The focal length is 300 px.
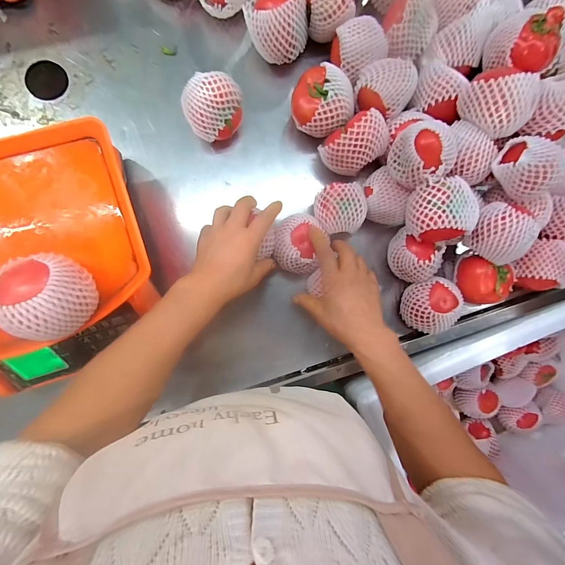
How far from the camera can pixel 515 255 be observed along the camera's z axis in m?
0.397

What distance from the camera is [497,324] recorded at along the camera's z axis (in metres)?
0.476

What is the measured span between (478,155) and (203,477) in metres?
0.466

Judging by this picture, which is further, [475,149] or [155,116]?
[155,116]

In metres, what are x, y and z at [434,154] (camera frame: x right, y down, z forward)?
(0.182, -0.153, 0.355)

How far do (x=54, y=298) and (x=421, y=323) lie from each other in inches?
17.64

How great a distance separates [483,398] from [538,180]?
0.477 meters

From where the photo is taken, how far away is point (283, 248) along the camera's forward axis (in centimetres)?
41.1

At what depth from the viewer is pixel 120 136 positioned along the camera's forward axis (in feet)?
1.459

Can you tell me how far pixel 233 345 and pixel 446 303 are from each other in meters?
0.335

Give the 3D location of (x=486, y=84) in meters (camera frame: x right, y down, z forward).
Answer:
(0.248, -0.240, 0.360)

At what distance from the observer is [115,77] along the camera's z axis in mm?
444

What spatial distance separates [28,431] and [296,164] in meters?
0.448

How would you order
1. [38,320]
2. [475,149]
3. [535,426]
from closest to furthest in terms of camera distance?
[38,320] < [475,149] < [535,426]

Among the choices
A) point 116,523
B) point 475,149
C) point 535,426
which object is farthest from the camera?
point 535,426

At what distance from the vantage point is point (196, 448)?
21.2 centimetres

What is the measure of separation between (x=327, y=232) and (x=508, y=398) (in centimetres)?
58.8

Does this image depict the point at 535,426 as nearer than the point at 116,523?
No

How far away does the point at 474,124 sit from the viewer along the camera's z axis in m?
0.380

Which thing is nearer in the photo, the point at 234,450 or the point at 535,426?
the point at 234,450

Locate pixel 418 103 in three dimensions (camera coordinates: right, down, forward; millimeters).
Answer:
(199, -261, 434)

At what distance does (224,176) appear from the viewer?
1.514 ft

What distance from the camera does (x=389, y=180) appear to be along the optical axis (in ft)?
1.348
